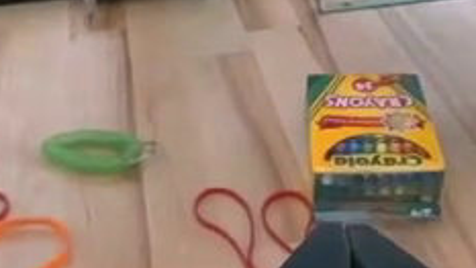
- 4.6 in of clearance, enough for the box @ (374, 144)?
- Yes
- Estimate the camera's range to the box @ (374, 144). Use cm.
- 37.7 cm
